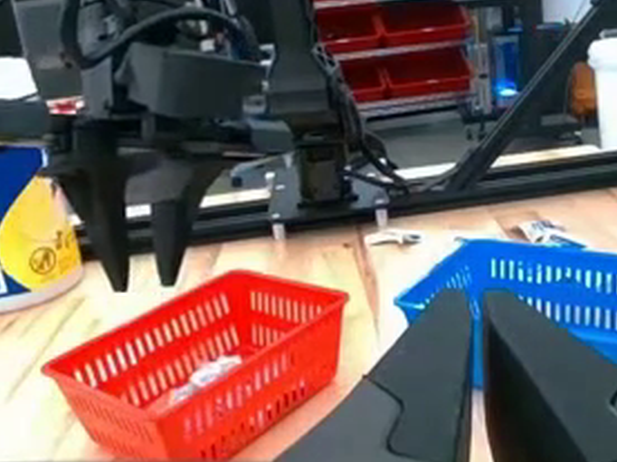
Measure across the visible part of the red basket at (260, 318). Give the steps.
Physical span ≈ 15.9 cm
Edge pixels: (90, 434), (343, 305)
Span in pixels = sqrt((343 - 90)^2 + (434 - 305)^2) = 284 px
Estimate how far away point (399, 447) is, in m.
0.060
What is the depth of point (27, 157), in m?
0.623
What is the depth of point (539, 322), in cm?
9.2
